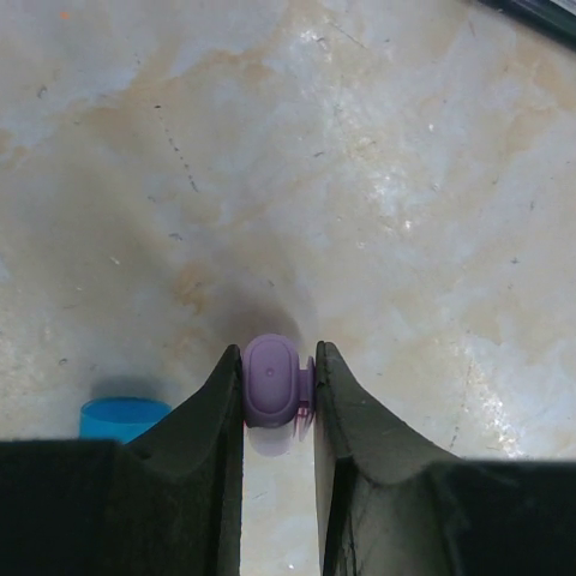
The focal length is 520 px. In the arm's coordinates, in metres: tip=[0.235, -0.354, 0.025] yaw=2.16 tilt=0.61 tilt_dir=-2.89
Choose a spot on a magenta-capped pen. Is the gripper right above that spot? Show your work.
Magenta-capped pen: at (277, 381)
Going straight down, the gripper lands at: (276, 341)
Error right in the image ≈ -0.007 m
Error up in the image ≈ 0.005 m, ignoring height (the point only appears below the landing spot because of the viewpoint)
Image right, in the arm's axes = (cos(yaw), sin(yaw)) = (cos(2.16), sin(2.16)) = (-0.556, 0.831)
Image up, in the arm's axes = (-sin(yaw), cos(yaw)) = (-0.831, -0.556)
Move = error right × image right + error up × image up = -0.007 × (-0.556, 0.831) + 0.005 × (-0.831, -0.556) = (0.000, -0.009) m
New position = tip + move = (0.235, -0.354) + (0.000, -0.009) = (0.235, -0.363) m
Distance to move = √(0.000² + (-0.009)²) = 0.009 m
Lined up (within 0.02 m)? 0.009 < 0.02, so yes
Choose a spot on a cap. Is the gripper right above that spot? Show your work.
Cap: at (115, 419)
Going straight down, the gripper lands at: (276, 341)
Error right in the image ≈ -0.049 m
Error up in the image ≈ -0.015 m
Image right, in the arm's axes = (cos(yaw), sin(yaw)) = (cos(2.16), sin(2.16)) = (-0.556, 0.831)
Image up, in the arm's axes = (-sin(yaw), cos(yaw)) = (-0.831, -0.556)
Move = error right × image right + error up × image up = -0.049 × (-0.556, 0.831) + (-0.015) × (-0.831, -0.556) = (0.040, -0.032) m
New position = tip + move = (0.235, -0.354) + (0.040, -0.032) = (0.275, -0.386) m
Distance to move = √(0.040² + (-0.032)²) = 0.051 m
Lined up (within 0.02 m)? 0.051 ≥ 0.02, so no
